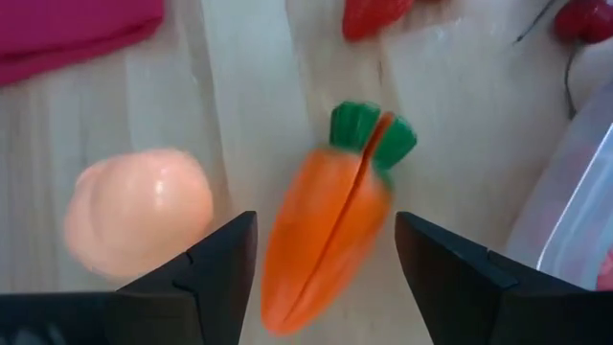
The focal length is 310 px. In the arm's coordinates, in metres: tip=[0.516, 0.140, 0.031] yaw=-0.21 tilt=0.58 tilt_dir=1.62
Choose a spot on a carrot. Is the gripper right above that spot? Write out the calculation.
Carrot: pixel (329, 225)
Going straight down, the gripper lands at: (337, 226)
Offset right in the picture ≈ -0.003 m
Offset up in the picture ≈ 0.000 m
Picture right, in the arm's axes = (cos(yaw), sin(yaw)) = (cos(-0.21), sin(-0.21)) = (0.978, -0.208)
Picture up, in the arm's axes = (-sin(yaw), cos(yaw)) = (0.208, 0.978)
Move = offset right × picture right + offset up × picture up = -0.003 × (0.978, -0.208) + 0.000 × (0.208, 0.978) = (-0.003, 0.001) m
New position = tip + move = (0.516, 0.140) + (-0.003, 0.001) = (0.513, 0.141) m
Distance to move = √((-0.003)² + 0.001²) = 0.003 m
Lined up (within 0.02 m)? 0.003 < 0.02, so yes
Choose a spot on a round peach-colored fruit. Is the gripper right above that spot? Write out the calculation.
Round peach-colored fruit: pixel (139, 211)
Going straight down, the gripper lands at: (337, 226)
Offset right in the picture ≈ -0.081 m
Offset up in the picture ≈ 0.005 m
Picture right, in the arm's axes = (cos(yaw), sin(yaw)) = (cos(-0.21), sin(-0.21)) = (0.978, -0.208)
Picture up, in the arm's axes = (-sin(yaw), cos(yaw)) = (0.208, 0.978)
Move = offset right × picture right + offset up × picture up = -0.081 × (0.978, -0.208) + 0.005 × (0.208, 0.978) = (-0.078, 0.022) m
New position = tip + move = (0.516, 0.140) + (-0.078, 0.022) = (0.438, 0.162) m
Distance to move = √((-0.078)² + 0.022²) = 0.081 m
Lined up (within 0.02 m)? 0.081 ≥ 0.02, so no
